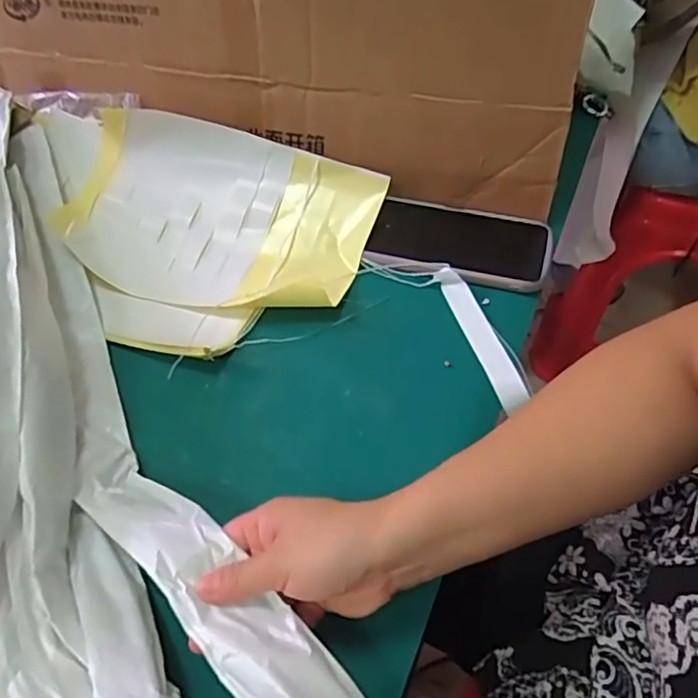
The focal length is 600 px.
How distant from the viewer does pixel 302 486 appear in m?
0.433

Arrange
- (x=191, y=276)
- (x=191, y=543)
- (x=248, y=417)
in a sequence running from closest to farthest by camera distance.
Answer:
(x=191, y=543), (x=248, y=417), (x=191, y=276)

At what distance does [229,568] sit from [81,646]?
0.091m

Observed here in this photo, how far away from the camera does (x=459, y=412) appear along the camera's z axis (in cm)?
46.1

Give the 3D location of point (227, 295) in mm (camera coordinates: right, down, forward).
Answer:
(-107, -47, 531)

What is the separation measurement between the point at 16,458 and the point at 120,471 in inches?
2.79

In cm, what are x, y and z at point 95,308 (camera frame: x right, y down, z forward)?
(-22.1, -3.5, 52.5)

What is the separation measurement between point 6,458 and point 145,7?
0.436 m

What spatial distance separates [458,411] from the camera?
0.461 meters

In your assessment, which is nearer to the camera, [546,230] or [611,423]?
[611,423]

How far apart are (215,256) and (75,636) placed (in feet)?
1.055

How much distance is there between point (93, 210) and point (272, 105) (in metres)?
0.197

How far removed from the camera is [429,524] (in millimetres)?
319

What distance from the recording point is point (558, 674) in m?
0.375

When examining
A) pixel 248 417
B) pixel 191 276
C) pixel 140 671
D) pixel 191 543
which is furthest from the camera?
pixel 191 276

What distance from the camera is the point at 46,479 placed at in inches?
15.10

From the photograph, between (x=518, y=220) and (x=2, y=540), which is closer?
(x=2, y=540)

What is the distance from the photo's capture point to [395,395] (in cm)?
46.8

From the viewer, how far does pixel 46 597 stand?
0.344 meters

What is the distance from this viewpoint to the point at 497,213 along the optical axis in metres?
0.565

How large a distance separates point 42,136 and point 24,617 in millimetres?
457

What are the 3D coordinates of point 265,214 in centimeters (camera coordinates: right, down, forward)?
(-8.2, -13.2, 59.4)

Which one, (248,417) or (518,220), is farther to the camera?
(518,220)
